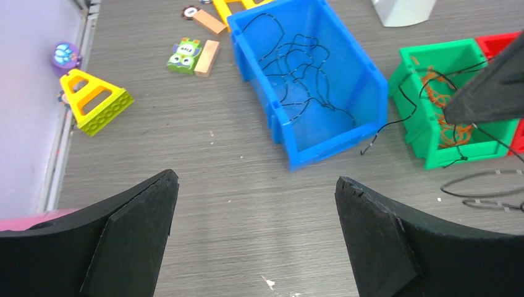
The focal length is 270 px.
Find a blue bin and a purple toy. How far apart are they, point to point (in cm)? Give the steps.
Blue bin: at (304, 63), depth ~ 49.0 cm
Purple toy: at (66, 59), depth ~ 51.1 cm
Difference across the image ~ 45.8 cm
Depth difference = 51.1 - 49.0 = 2.1 cm
Straight-line distance = sqrt(difference across the image**2 + depth difference**2) = sqrt(45.8**2 + 2.1**2) = 45.8 cm
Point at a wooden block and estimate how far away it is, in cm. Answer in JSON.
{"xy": [210, 52], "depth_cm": 49.7}
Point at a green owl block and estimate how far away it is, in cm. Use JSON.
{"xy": [182, 61], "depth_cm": 48.6}
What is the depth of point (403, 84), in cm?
41.5
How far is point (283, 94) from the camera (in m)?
0.468
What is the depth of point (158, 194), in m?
0.121
